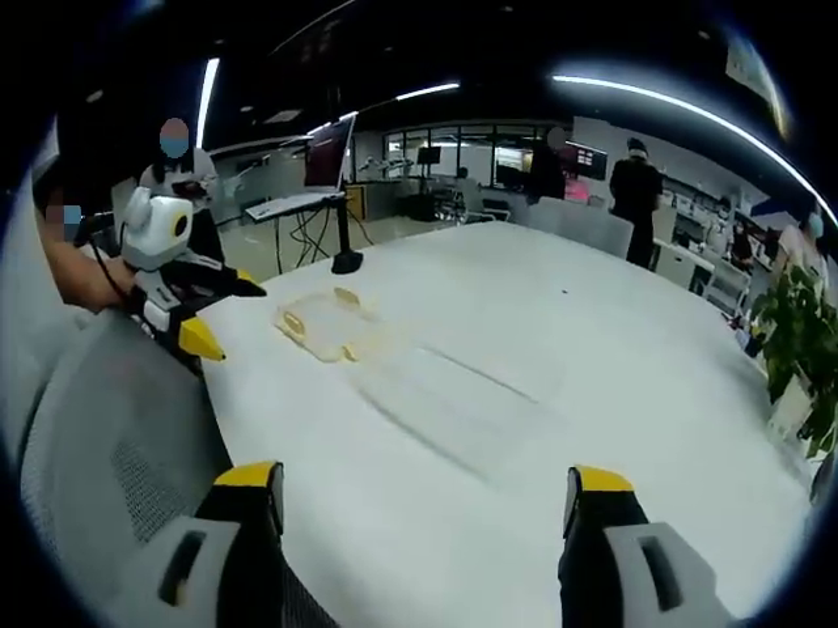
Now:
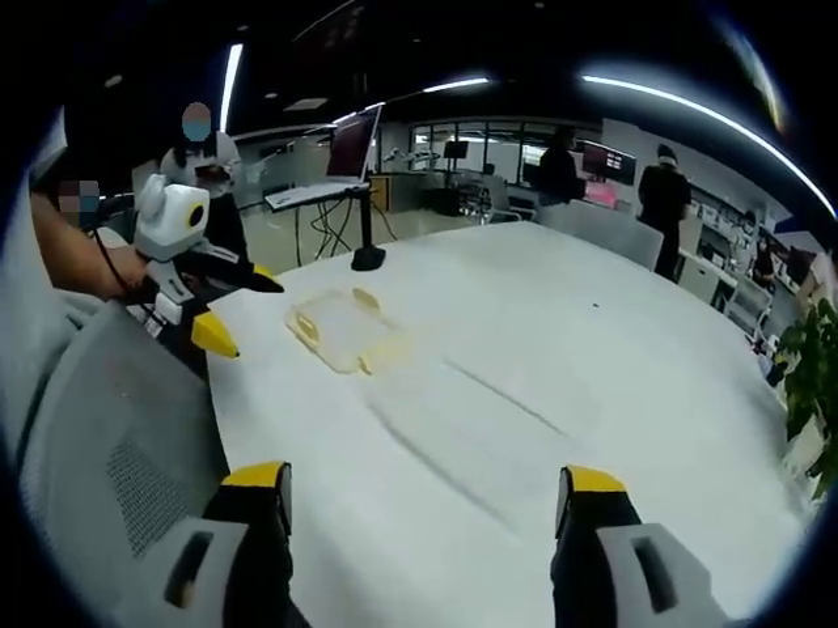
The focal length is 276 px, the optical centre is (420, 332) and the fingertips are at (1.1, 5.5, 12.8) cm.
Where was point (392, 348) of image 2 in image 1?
[375, 339]
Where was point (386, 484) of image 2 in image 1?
[376, 456]
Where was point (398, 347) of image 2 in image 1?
[381, 337]
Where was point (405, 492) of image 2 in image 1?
[393, 462]
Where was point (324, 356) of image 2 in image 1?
[310, 348]
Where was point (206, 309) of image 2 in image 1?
[193, 315]
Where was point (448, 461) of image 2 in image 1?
[432, 432]
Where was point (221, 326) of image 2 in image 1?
[207, 330]
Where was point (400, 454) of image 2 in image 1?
[386, 429]
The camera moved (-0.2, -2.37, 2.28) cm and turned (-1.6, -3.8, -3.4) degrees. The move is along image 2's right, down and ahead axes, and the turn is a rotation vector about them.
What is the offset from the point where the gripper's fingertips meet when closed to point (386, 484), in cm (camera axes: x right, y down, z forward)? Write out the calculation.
In image 1: (376, 456)
Lens distortion: too large to triangulate
Depth by eye ~ 19.3 cm
Right of the camera ~ -2.7 cm
Down from the camera ~ 12.0 cm
Offset = (right, down, depth) - fingertips = (-2.7, 12.0, 19.3) - (1.1, 5.5, 12.8) = (-3.8, 6.5, 6.5) cm
Between the fingers? no
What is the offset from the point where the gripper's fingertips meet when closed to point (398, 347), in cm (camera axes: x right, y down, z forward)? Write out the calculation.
In image 1: (381, 337)
Lens distortion: small
With the camera's turn undone = (381, 337) rotated by (1.6, 3.8, 3.4) degrees = (400, 328)
Disparity in y = 328 - 347 = -19 px
Pixels from centre = 328 - 332 = -4 px
Depth = (focal length * move down - pixels from centre * move ahead) / disparity = (276 * (-2.37) - (-4) * 2.28) / (-19) = (-654.12 - (-9.12)) / (-19) = -645 / (-19) = 33.9 cm
Right of the camera = (x - centre x) * depth / focal length = (398 - 420) * 33.9 / 276 = -2.7 cm
Down from the camera = (y - centre y) * depth / focal length = (347 - 332) * 33.9 / 276 = 1.8 cm
Offset = (right, down, depth) - fingertips = (-2.7, 1.8, 33.9) - (1.1, 5.5, 12.8) = (-3.8, -3.7, 21.1) cm
Between the fingers? no
